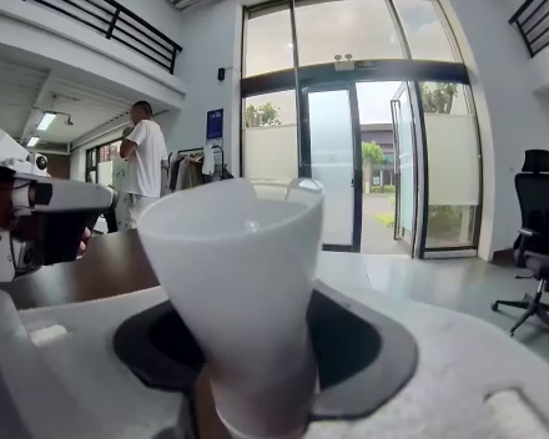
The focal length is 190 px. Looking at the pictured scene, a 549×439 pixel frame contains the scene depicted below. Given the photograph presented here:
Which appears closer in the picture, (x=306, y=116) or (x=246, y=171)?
(x=306, y=116)

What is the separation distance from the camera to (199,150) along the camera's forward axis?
239.5 cm

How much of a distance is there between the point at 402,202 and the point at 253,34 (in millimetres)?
3618

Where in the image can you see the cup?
(235,276)

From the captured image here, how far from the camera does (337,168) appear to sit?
7.736 feet

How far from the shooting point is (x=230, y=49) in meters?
2.12

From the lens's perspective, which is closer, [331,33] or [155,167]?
[155,167]

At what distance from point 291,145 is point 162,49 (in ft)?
8.98

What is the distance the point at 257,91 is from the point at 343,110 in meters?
1.28

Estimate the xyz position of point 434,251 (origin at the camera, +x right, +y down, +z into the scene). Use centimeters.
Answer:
(210.5, 49.2, 211.5)

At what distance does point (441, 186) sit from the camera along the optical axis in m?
1.97

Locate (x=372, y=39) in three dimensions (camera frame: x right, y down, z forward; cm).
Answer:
(144.4, -247.7, 178.1)

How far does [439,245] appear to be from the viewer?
212.5cm

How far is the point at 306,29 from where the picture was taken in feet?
6.52

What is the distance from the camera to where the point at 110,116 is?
111.00 inches

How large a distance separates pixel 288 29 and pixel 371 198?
9.544ft

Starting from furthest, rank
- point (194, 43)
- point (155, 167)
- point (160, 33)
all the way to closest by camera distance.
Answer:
1. point (194, 43)
2. point (160, 33)
3. point (155, 167)

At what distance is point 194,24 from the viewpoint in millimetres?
2163
